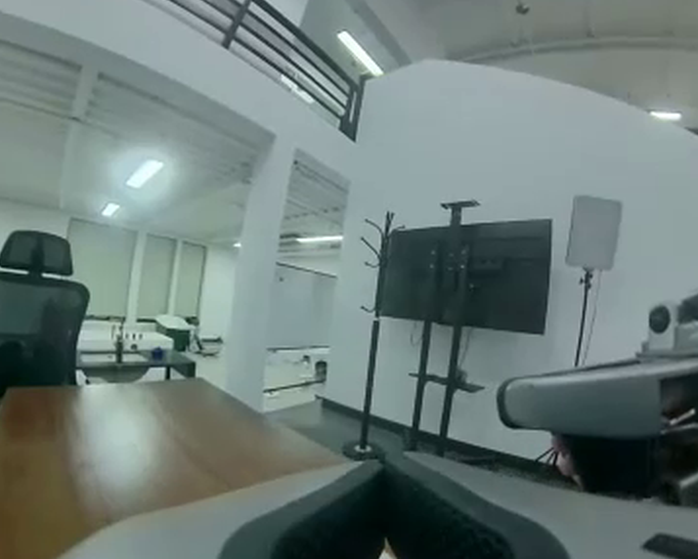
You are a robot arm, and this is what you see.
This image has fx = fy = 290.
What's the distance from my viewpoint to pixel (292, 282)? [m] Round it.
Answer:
Approximately 3.1 metres.
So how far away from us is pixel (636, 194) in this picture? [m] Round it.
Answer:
1.5 metres or so.
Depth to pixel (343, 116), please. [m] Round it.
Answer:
About 3.1 metres from the camera.
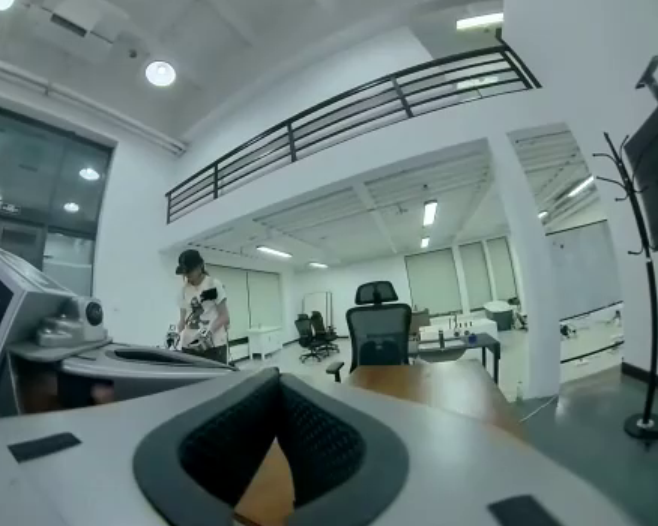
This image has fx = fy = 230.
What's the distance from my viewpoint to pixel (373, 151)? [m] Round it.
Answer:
Approximately 2.2 metres.
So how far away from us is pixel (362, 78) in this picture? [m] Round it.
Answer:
2.7 metres or so.
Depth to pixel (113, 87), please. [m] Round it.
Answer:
About 2.5 metres from the camera.
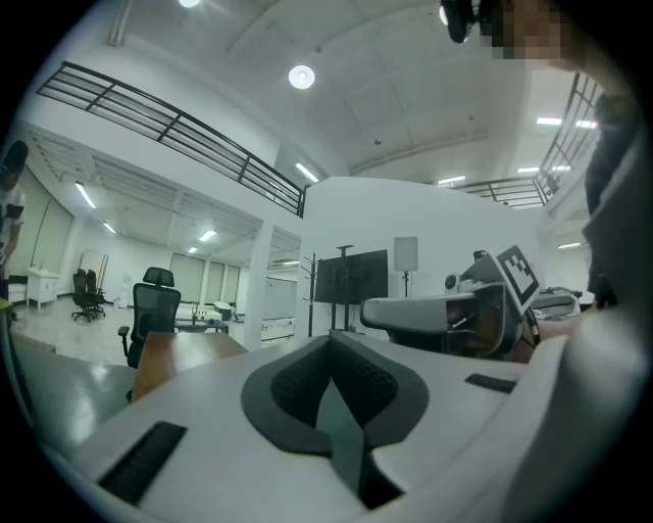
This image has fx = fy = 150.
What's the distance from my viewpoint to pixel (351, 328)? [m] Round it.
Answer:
Approximately 1.9 metres.
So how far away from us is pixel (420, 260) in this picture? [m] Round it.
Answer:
1.9 metres or so.
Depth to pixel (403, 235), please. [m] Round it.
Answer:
About 2.1 metres from the camera.
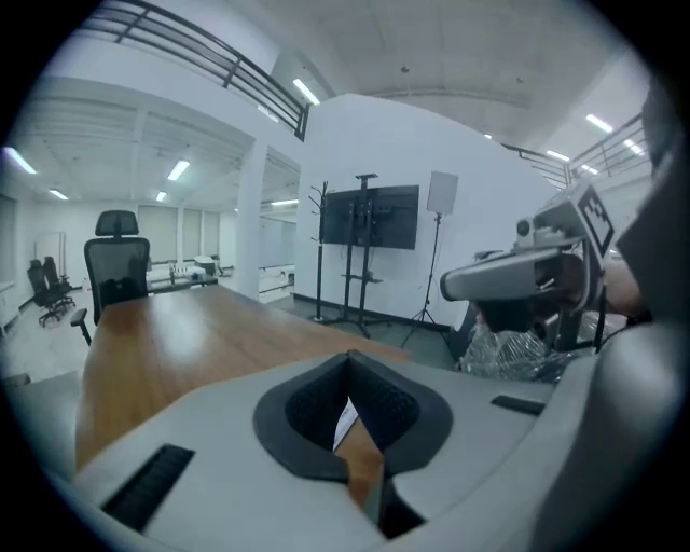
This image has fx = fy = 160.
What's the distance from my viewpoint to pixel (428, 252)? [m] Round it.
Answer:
Approximately 1.8 metres.
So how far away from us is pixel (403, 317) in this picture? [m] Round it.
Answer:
2.0 metres or so.
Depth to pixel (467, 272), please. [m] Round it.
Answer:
About 0.1 metres from the camera.
